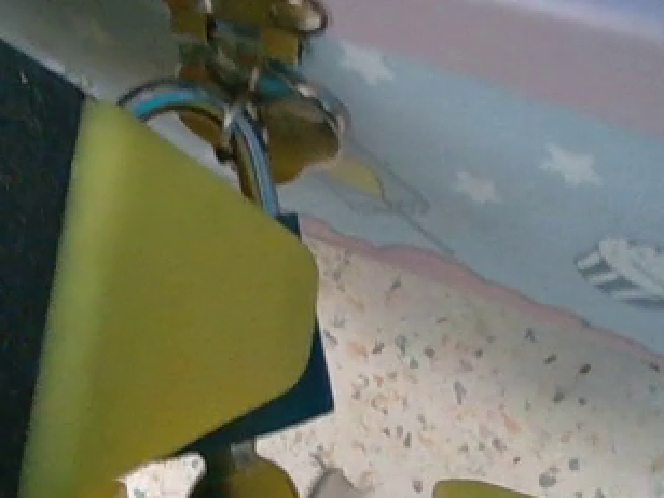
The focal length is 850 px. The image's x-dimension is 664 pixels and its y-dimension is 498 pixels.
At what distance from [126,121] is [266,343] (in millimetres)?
33

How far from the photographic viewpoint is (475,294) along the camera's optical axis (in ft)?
0.579

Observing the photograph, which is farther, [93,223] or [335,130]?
[335,130]

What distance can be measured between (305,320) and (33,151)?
1.63 inches

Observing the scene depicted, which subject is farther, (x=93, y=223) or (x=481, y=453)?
(x=481, y=453)

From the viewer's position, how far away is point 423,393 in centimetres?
17.7

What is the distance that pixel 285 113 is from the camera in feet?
0.328

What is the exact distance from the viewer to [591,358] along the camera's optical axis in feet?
0.562

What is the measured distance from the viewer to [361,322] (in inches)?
7.12

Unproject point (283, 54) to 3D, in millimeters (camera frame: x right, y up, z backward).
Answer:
(-5, 21, -91)

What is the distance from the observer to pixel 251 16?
8.6 centimetres

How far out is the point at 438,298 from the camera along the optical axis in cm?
17.8

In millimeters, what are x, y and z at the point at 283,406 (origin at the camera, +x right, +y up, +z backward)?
(-6, -18, -98)

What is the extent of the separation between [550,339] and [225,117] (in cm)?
10.1

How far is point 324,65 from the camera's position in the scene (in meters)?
0.092

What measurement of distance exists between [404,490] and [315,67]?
10.9 cm

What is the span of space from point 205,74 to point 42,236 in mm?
36

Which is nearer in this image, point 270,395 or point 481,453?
point 270,395

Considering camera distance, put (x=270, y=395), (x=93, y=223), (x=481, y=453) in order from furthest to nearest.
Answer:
(x=481, y=453) > (x=270, y=395) > (x=93, y=223)

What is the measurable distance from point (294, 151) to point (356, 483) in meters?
0.095

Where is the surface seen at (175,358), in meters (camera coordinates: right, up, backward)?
(-0.014, -0.010, -0.076)

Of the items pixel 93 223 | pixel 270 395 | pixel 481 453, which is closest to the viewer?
pixel 93 223

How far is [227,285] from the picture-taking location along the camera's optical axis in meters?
0.082
